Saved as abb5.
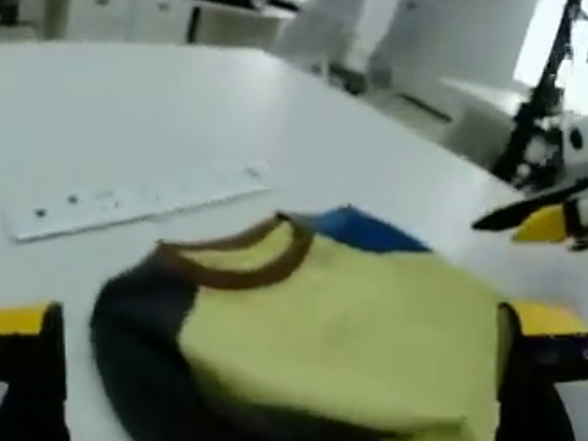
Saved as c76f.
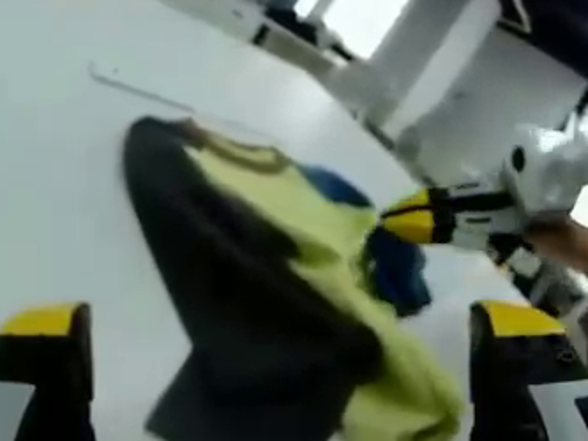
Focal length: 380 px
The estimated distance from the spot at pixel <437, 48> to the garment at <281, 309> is 169.0 in.
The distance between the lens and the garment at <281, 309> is 8.6 in.
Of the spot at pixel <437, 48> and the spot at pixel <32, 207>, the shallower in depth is the spot at pixel <32, 207>.
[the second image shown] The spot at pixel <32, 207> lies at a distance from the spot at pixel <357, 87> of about 103.9 in.
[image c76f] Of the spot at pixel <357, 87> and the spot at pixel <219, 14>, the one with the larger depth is the spot at pixel <357, 87>.
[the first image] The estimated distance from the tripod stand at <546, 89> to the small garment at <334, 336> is 32.2 in.
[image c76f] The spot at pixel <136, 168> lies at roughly 9.9 in from the camera.
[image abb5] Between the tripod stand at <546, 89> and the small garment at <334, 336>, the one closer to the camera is the small garment.
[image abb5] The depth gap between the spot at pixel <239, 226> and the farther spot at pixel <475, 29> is 128.2 in.
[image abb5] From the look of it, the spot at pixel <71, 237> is 9.9 in from the camera.
